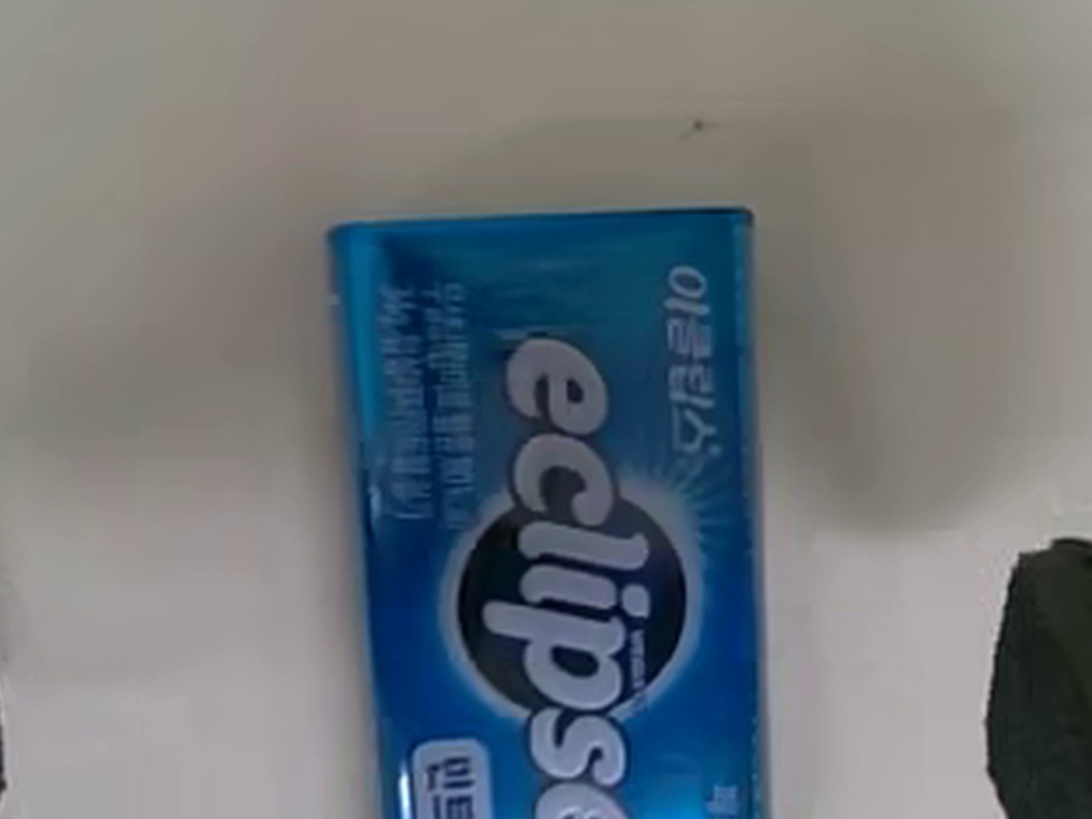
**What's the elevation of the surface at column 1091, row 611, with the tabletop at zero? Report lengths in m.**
0.04m

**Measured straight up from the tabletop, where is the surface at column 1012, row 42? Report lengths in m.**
0.00m

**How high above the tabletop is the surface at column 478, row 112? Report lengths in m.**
0.00m

